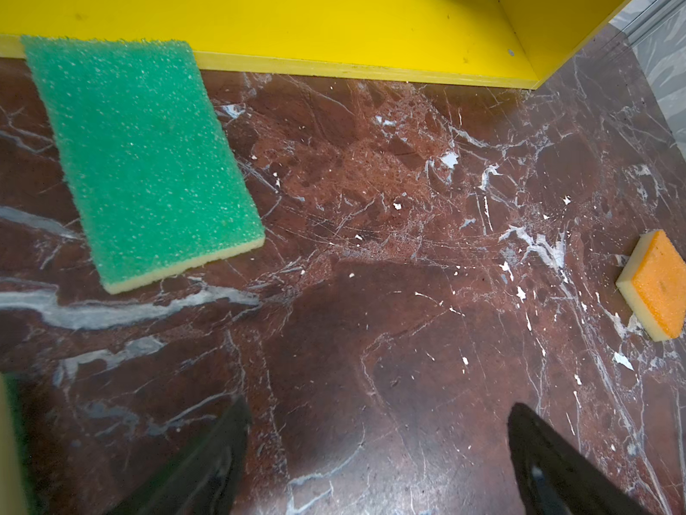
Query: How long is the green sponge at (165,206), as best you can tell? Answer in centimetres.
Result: 11.7 centimeters
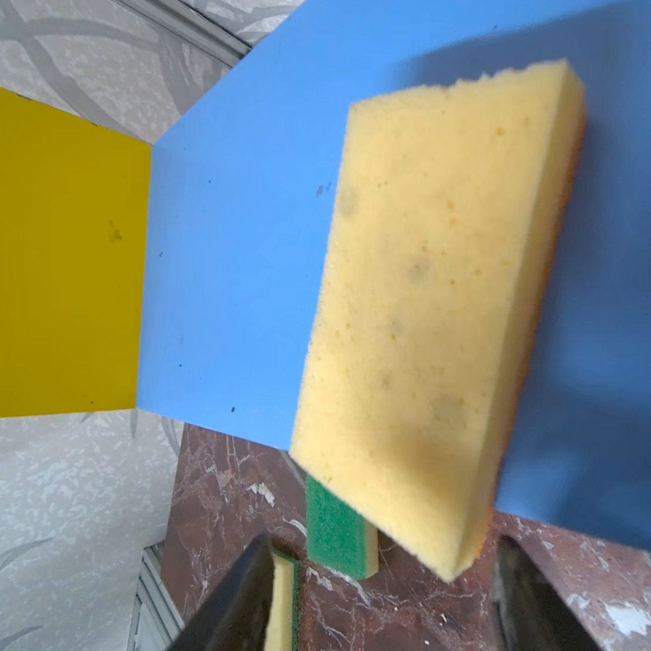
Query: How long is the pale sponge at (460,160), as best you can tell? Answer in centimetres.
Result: 11.4 centimeters
